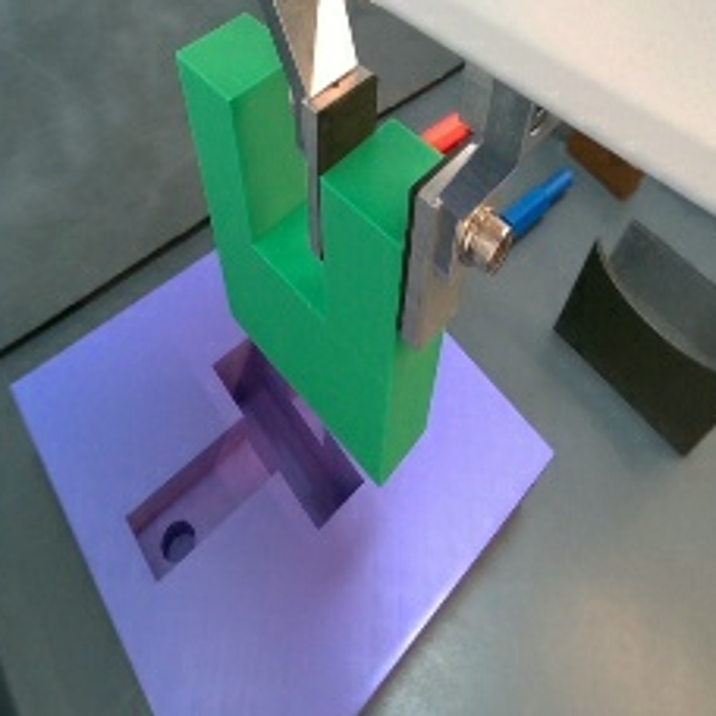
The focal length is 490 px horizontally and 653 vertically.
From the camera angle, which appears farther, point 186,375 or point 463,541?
point 186,375

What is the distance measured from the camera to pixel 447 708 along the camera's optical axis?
27.5 cm

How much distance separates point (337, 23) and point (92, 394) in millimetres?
230

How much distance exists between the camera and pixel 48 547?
294mm

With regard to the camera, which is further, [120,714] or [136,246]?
[136,246]

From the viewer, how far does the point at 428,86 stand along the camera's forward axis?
568 mm

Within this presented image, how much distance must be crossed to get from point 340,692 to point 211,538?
3.42 inches

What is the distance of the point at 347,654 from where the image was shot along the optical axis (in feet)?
0.77

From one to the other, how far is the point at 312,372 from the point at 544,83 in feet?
0.47

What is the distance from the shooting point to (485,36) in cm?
7.3

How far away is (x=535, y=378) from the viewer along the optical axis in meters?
0.39

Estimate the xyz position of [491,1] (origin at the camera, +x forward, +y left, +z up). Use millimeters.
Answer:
(69, -19, 37)

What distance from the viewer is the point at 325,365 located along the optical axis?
0.625ft

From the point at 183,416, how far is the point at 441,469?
151 millimetres

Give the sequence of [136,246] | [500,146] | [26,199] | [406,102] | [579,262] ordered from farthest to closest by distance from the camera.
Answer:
[406,102]
[579,262]
[136,246]
[26,199]
[500,146]

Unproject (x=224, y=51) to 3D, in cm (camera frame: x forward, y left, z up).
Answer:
(17.1, 4.6, 8.0)

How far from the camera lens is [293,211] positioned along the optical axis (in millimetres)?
203

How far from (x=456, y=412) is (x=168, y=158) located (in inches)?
11.18

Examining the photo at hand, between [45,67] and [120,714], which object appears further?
[45,67]

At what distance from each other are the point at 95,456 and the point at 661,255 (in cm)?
44.3

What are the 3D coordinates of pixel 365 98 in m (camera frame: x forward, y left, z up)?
(0.141, -0.002, 0.055)

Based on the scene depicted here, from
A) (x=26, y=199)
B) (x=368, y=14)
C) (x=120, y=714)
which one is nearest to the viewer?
(x=120, y=714)

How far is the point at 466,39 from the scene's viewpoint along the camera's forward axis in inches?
2.96
